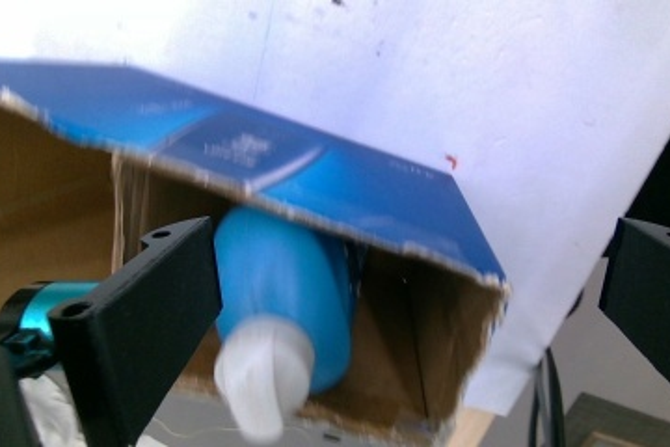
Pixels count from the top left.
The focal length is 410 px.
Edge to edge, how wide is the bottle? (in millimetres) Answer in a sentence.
The width across the bottle works out to 51mm.
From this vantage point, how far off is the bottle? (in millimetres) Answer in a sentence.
The bottle is at a depth of 150mm.
